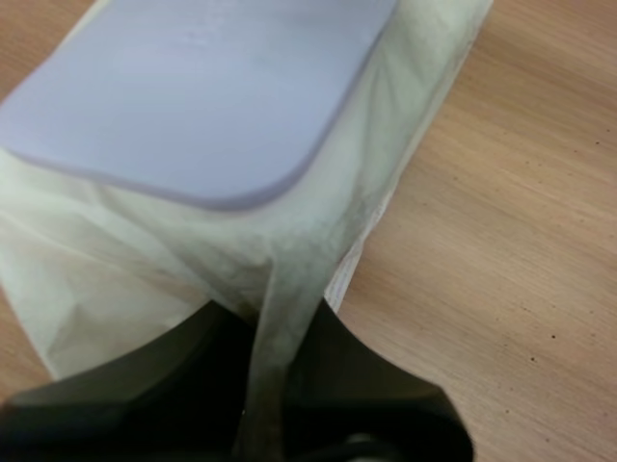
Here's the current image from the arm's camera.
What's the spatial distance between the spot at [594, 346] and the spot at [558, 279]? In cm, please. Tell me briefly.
Roughly 2.9 cm in a straight line.
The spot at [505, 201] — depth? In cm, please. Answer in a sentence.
It's about 17.3 cm away.
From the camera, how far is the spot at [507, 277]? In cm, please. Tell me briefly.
Depth: 15.8 cm.
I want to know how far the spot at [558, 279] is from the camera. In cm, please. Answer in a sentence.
I'd say 16.1 cm.
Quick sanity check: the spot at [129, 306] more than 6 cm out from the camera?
Yes
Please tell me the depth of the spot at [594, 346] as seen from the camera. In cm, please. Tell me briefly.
15.1 cm.
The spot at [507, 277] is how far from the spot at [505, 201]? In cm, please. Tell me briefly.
Roughly 3.7 cm in a straight line.
